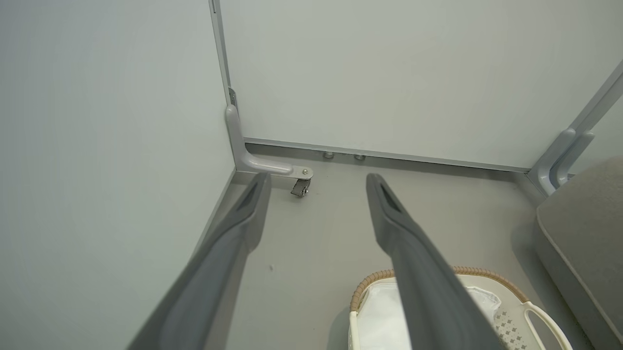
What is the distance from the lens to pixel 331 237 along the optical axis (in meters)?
0.583

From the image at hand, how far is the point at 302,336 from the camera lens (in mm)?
426

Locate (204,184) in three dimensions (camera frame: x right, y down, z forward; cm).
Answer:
(-21.0, 3.7, 45.5)

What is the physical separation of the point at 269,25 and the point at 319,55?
0.125 meters

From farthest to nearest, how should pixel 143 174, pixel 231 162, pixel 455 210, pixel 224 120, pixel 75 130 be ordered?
1. pixel 455 210
2. pixel 231 162
3. pixel 224 120
4. pixel 143 174
5. pixel 75 130

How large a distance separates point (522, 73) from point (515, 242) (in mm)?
436

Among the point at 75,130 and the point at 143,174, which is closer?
the point at 75,130

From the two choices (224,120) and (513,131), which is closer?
(224,120)

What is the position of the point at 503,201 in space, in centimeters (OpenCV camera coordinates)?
(59.4, 11.3, 72.5)

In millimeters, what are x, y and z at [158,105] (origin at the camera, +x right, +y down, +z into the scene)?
(-199, -78, 300)

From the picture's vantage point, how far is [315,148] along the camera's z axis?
73.2cm

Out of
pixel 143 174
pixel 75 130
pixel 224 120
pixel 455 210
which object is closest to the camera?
pixel 75 130

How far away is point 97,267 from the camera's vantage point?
22.9cm

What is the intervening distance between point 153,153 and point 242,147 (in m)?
0.287

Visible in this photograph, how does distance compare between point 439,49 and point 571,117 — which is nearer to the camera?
point 439,49

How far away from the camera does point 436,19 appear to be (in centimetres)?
49.0

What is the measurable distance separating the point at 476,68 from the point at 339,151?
40.1cm

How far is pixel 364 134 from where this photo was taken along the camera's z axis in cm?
68.8

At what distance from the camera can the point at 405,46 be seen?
529mm

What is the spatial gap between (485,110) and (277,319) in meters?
0.707

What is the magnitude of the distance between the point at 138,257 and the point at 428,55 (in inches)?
25.98

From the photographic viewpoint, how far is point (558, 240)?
47.5cm

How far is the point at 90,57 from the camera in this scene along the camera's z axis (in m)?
0.198
